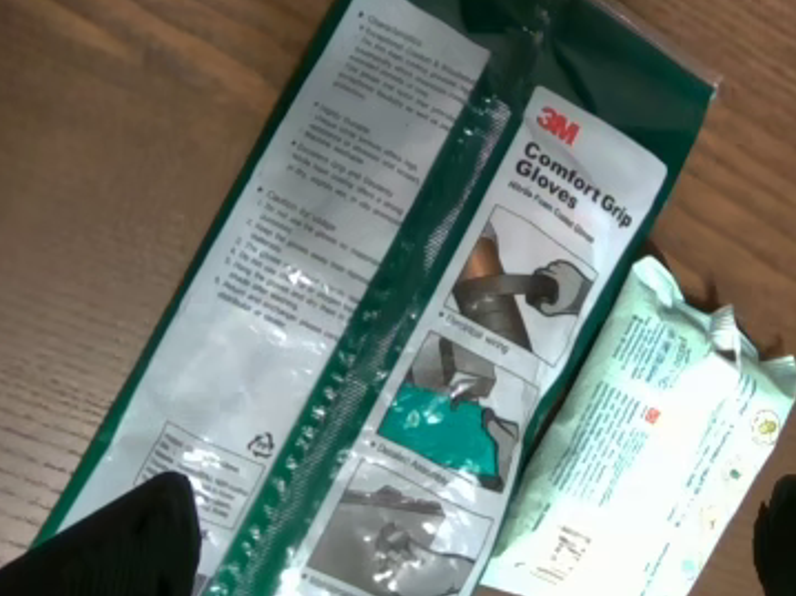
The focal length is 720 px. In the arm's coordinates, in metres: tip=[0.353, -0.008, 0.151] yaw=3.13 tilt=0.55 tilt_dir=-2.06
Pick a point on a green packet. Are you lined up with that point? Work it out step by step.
Green packet: pixel (347, 382)
Going straight down, the gripper lands at: (347, 371)
Error right in the picture ≈ -0.001 m
Error up in the picture ≈ -0.004 m
Picture right, in the arm's axes = (cos(yaw), sin(yaw)) = (cos(3.13), sin(3.13)) = (-1.000, 0.012)
Picture up, in the arm's axes = (-sin(yaw), cos(yaw)) = (-0.012, -1.000)
Move = error right * picture right + error up * picture up = -0.001 * (-1.000, 0.012) + (-0.004) * (-0.012, -1.000) = (0.001, 0.004) m
Target = tip + move = (0.353, -0.008) + (0.001, 0.004) = (0.354, -0.004) m
Length of the move = sqrt(0.001^2 + 0.004^2) = 0.004 m
Lined up (within 0.02 m)? 0.004 < 0.02, so yes
